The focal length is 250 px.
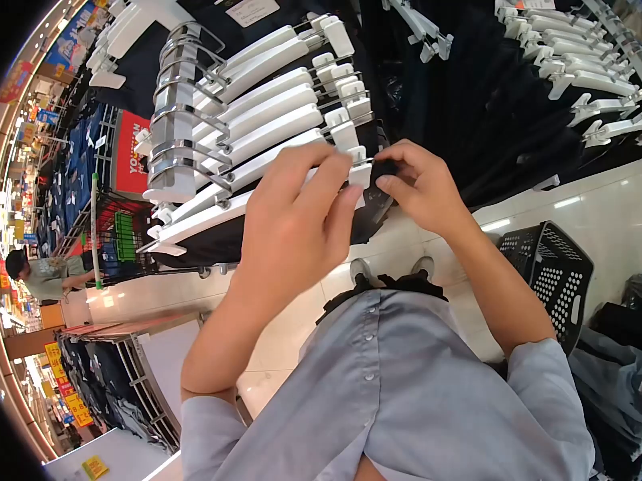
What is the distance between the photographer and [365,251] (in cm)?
137.8

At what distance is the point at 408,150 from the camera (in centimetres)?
23.4

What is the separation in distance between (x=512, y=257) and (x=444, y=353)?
0.86 metres

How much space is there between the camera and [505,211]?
3.543ft

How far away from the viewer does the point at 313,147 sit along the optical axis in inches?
6.85

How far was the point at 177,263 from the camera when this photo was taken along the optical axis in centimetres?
30.9

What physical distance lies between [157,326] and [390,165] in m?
2.77

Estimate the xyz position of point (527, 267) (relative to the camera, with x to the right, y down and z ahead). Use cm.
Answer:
(73.4, 10.0, 65.0)

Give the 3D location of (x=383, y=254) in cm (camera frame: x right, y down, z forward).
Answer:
(34.5, 7.7, 133.2)

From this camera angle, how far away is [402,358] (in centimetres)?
27.2

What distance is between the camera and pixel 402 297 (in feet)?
1.33

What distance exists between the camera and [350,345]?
310 mm

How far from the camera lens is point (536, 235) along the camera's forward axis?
662 millimetres

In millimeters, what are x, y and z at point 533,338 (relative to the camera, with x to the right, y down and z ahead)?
(256, 122, 199)
